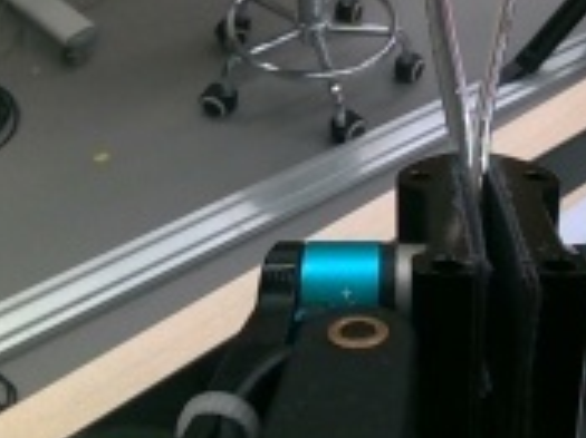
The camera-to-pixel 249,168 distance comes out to 1317 mm.
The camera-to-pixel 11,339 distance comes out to 1119 mm.
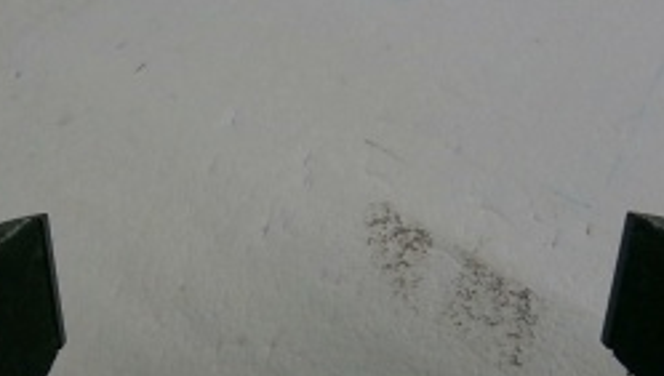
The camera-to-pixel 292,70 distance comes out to 198 mm.
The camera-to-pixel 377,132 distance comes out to 183 mm.
